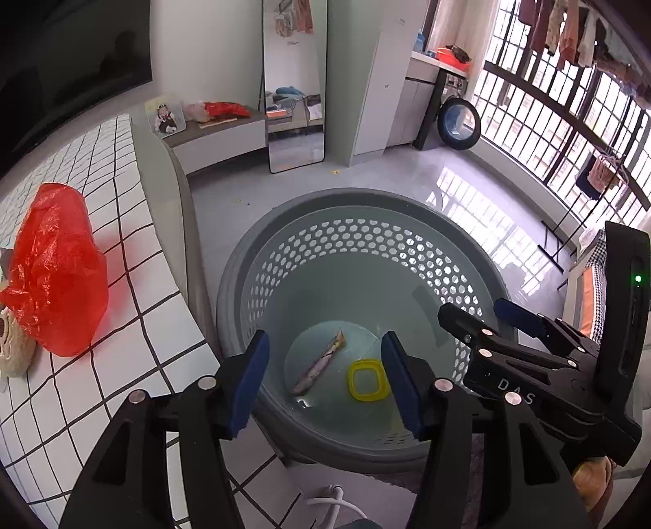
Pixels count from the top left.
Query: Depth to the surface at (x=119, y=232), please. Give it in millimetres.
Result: 154
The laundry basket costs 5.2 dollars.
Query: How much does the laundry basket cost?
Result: 5.2 dollars
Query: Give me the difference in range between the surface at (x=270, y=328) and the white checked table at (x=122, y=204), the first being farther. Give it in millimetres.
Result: 105
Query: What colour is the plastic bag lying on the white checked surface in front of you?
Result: Red
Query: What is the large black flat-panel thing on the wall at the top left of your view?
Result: Television
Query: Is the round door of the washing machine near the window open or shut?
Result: The washing machine door is open.
